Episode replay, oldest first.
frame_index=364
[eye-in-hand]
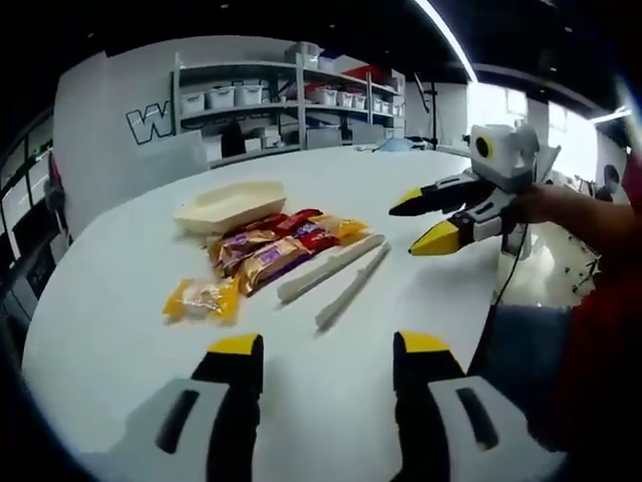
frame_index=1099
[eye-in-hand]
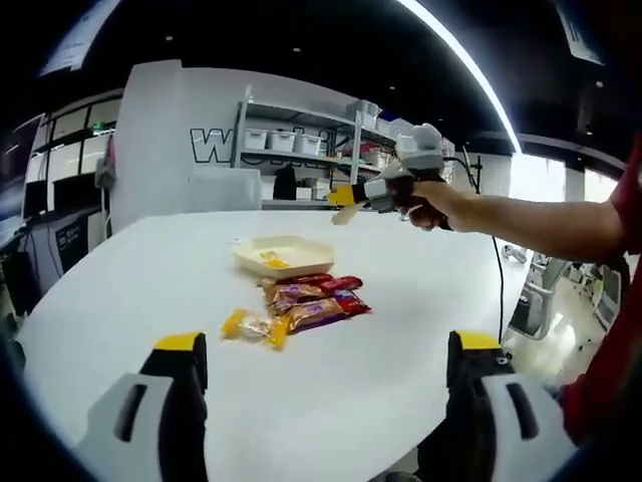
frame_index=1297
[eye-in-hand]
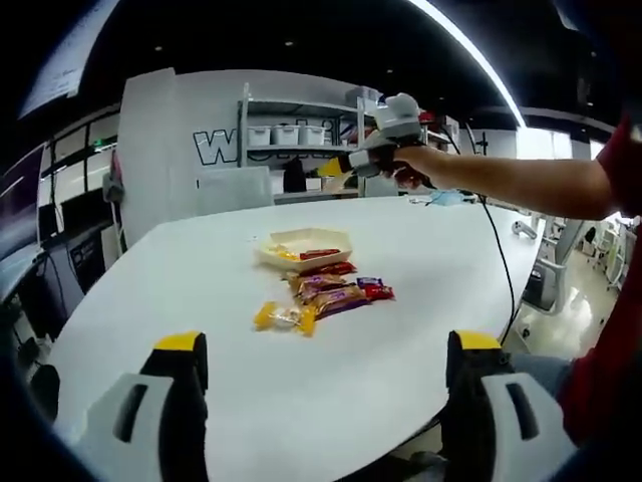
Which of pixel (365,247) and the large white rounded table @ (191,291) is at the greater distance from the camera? Pixel (365,247).
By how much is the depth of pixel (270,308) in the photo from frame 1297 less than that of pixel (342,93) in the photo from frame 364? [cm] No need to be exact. 222 cm.
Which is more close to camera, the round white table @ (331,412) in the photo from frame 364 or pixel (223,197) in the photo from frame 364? The round white table @ (331,412) in the photo from frame 364.
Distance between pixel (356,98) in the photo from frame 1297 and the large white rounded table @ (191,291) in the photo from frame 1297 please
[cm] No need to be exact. 311 cm.
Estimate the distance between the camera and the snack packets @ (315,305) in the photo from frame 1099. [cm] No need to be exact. 26 cm.
